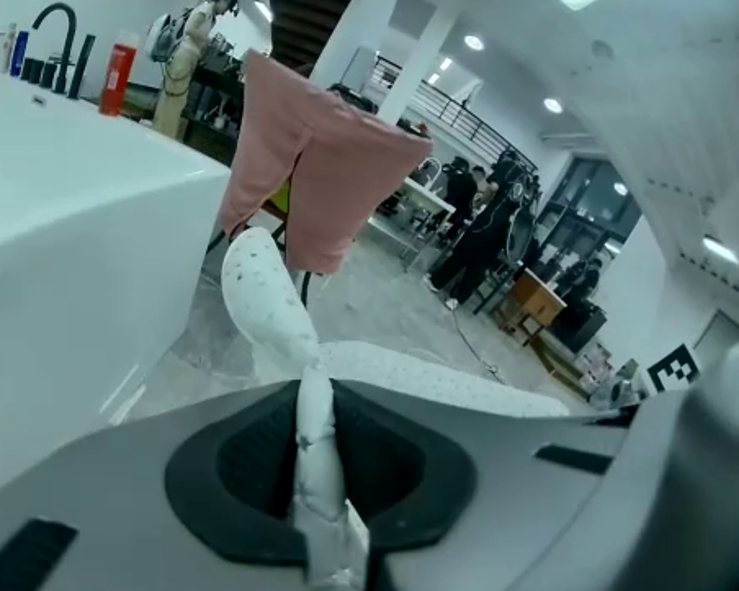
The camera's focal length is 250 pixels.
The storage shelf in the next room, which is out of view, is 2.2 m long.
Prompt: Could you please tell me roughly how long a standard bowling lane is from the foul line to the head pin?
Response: A standard bowling lane is about 18.3 metres (60 feet) from the foul line to the head pin.

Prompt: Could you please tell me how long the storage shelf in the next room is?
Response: 2.2 m

Prompt: I want to know how far pixel (488,230) is from the camera.
Response: 222.8 cm

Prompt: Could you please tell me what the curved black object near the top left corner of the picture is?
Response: A black faucet

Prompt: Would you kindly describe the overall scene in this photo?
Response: A gripper is holding a pale speckled piece of fabric in a bright indoor space with a smooth grey floor. A pink cloth item hangs ahead, and a glossy white fixture stands on the left. People, tables and equipment can be seen in the background.

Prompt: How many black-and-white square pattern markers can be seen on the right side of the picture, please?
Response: One

Prompt: From pixel (296,48), how far is the pinched mat at (321,467)?
Response: 442.6 cm

Prompt: What's the distance from my viewpoint to the pinched mat at (321,467)?
Response: 9.1 cm

